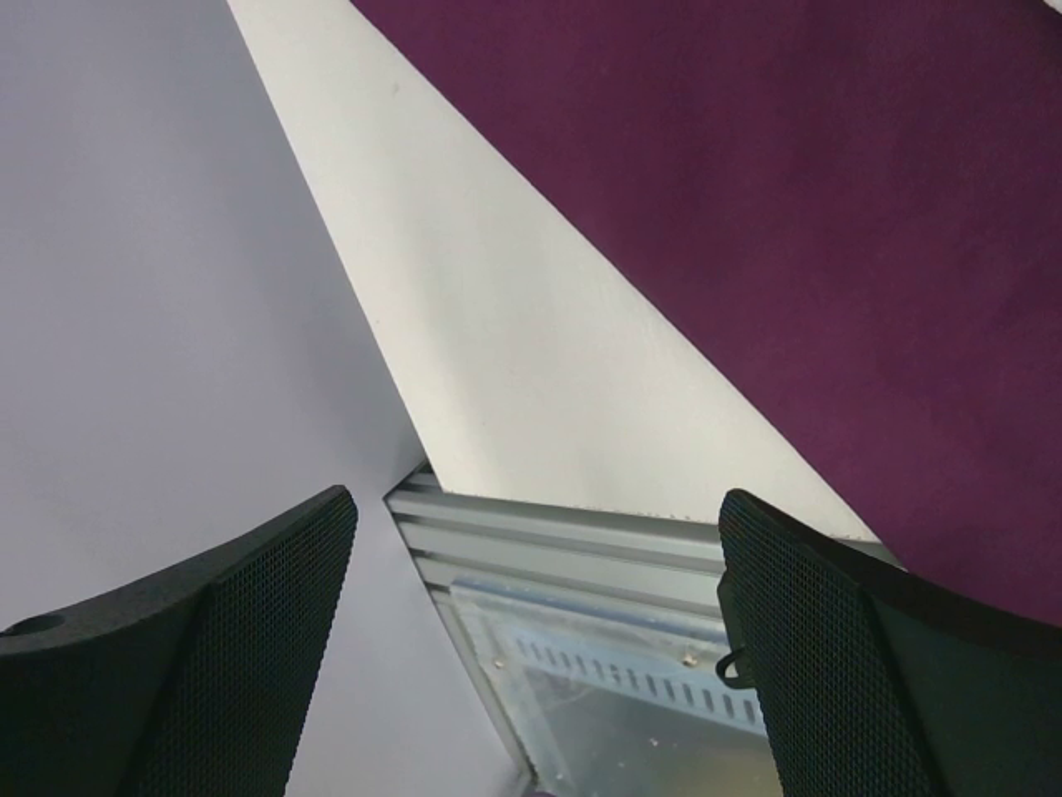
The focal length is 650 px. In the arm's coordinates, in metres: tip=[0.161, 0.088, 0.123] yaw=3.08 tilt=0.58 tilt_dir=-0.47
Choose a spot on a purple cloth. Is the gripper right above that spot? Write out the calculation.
Purple cloth: at (823, 181)
Where the gripper would land: (703, 300)
Error right in the picture ~ 0.029 m
Error up in the picture ~ 0.047 m
Picture right, in the arm's axes = (cos(yaw), sin(yaw)) = (cos(3.08), sin(3.08)) = (-0.998, 0.062)
Picture up, in the arm's axes = (-sin(yaw), cos(yaw)) = (-0.062, -0.998)
Move = error right * picture right + error up * picture up = 0.029 * (-0.998, 0.062) + 0.047 * (-0.062, -0.998) = (-0.032, -0.045) m
New position = tip + move = (0.161, 0.088) + (-0.032, -0.045) = (0.129, 0.043) m
Length of the move = sqrt((-0.032)**2 + (-0.045)**2) = 0.055 m
Lined up (within 0.02 m)? 0.055 >= 0.02, so no
